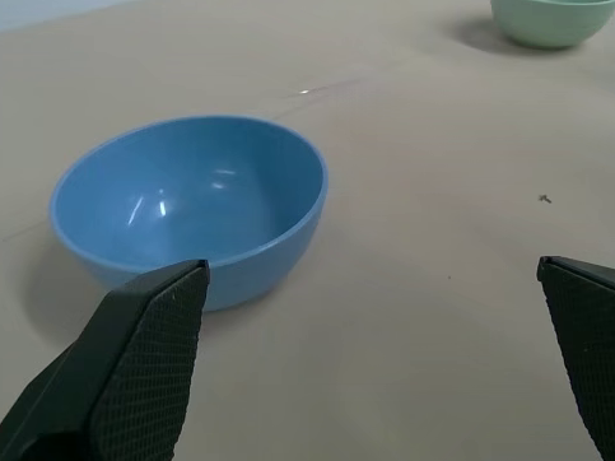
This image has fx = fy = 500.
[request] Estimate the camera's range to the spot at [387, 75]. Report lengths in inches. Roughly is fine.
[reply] Approx. 18 in.
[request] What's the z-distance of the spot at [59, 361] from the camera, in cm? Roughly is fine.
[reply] Approx. 7 cm.
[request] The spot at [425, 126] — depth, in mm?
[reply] Approx. 379 mm.
